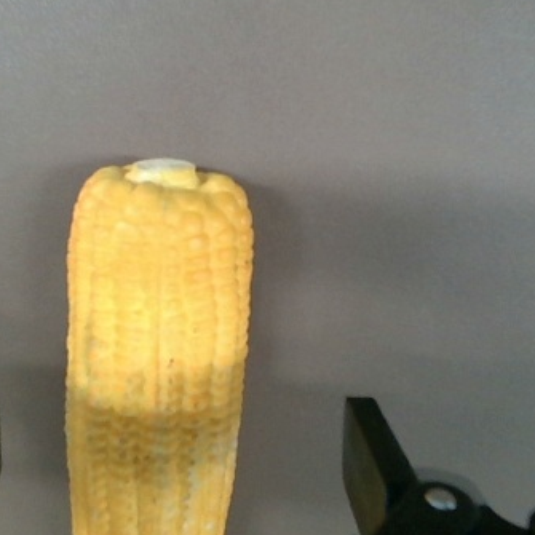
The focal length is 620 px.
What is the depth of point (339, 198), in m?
0.197
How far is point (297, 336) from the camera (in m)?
0.203
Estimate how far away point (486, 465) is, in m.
0.212
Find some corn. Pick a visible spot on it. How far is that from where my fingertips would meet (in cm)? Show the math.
Where the fingertips would meet: pixel (177, 414), depth ≈ 16.4 cm
Corn: pixel (162, 227), depth ≈ 15.7 cm
Ahead = object depth - fingertip depth = 15.7 - 16.4 = -0.7 cm
Right of the fingertips ≈ -0.3 cm
Down from the fingertips ≈ -5.0 cm
Straight-line distance = sqrt(ahead^2 + right^2 + down^2) = sqrt((-0.7)^2 + (-0.3)^2 + (-5.0)^2) = 5.1 cm
